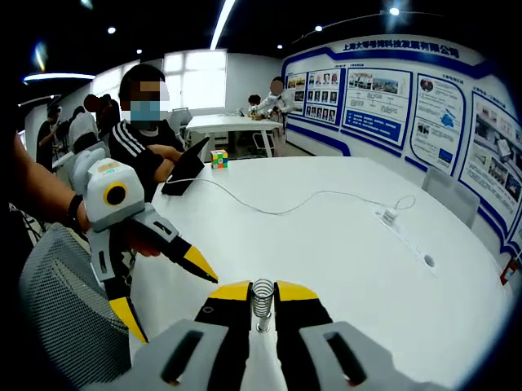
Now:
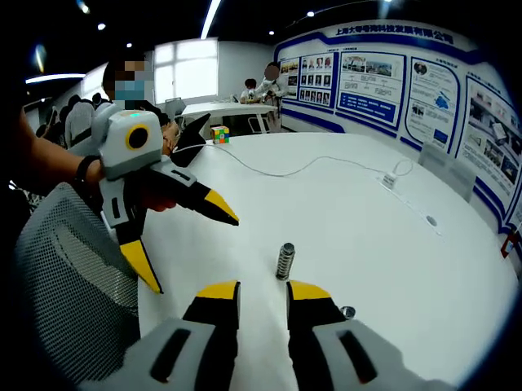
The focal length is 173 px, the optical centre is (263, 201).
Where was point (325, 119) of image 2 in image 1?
[330, 136]
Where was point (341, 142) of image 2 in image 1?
[343, 170]
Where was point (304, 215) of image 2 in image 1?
[293, 264]
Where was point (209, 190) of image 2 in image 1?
[189, 246]
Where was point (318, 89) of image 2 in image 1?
[324, 105]
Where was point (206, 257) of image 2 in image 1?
[192, 303]
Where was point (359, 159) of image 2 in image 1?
[360, 190]
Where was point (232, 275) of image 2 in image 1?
hidden
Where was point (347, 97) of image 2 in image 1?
[353, 114]
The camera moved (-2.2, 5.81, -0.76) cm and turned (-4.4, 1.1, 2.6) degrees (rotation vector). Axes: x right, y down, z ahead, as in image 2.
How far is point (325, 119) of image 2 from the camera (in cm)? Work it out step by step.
In image 1: (330, 136)
Lens distortion: too large to triangulate
Depth by eye: about 272.4 cm
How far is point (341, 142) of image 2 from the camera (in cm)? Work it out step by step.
In image 1: (343, 170)
Lens distortion: too large to triangulate
Depth by eye: about 70.1 cm
